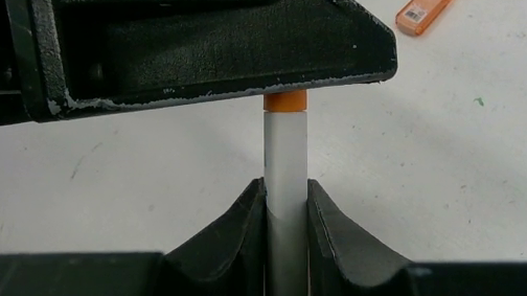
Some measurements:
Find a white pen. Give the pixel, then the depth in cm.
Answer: <285, 144>, 11.7 centimetres
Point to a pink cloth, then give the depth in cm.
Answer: I'd need a view that shows the pink cloth, and this one doesn't.
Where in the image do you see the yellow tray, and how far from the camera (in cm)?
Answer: I can't tell, because I don't see any yellow tray.
